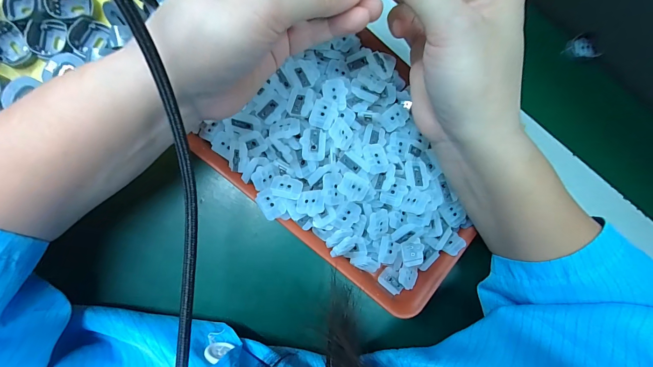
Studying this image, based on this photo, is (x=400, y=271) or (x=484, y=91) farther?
(x=400, y=271)

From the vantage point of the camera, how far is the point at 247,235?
243 mm

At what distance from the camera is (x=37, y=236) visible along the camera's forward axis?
0.149 metres

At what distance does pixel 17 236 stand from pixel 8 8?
0.580ft

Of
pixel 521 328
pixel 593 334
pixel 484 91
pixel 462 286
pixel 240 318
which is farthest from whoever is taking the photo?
pixel 462 286

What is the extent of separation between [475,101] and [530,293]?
140mm

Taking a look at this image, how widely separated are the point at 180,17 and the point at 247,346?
0.633 feet

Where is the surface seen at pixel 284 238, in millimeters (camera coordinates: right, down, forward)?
(-35, 45, 247)

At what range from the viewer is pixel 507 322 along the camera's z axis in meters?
0.201

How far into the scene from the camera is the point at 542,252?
0.186 meters

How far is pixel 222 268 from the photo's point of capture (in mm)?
234

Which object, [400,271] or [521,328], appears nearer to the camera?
[521,328]

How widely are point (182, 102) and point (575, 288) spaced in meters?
0.244

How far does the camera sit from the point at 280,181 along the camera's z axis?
0.213 metres

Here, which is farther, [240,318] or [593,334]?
[240,318]

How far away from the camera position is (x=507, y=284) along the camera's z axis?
0.696 ft

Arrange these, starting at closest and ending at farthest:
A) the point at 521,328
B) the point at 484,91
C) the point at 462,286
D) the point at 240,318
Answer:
the point at 484,91
the point at 521,328
the point at 240,318
the point at 462,286

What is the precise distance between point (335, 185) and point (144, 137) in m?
0.112

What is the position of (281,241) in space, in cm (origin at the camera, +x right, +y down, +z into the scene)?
(-3.6, 4.7, 24.7)

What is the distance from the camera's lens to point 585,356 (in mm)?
172

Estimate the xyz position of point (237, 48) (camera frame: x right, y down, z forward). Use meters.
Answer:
(-0.038, -0.058, 0.130)

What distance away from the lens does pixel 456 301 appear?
25.4 centimetres

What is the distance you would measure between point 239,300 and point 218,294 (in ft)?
0.055
